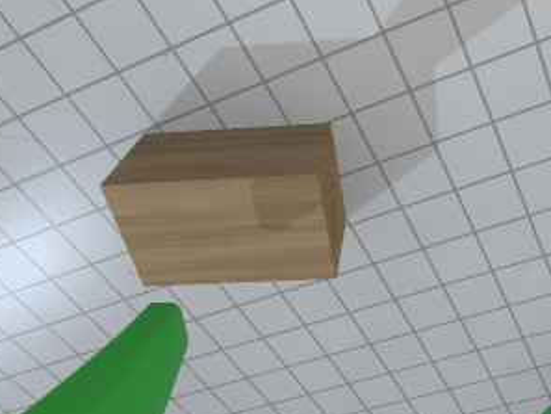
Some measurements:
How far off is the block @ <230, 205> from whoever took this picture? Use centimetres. Maybe 14.5 cm.
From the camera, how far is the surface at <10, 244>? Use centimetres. 20.8 cm or so.
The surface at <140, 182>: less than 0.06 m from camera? no
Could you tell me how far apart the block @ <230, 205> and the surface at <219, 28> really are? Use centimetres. About 4.5 cm, straight-line.
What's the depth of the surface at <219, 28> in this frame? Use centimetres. The surface at <219, 28> sits about 14.6 cm away.
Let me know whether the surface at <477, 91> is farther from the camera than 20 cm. no
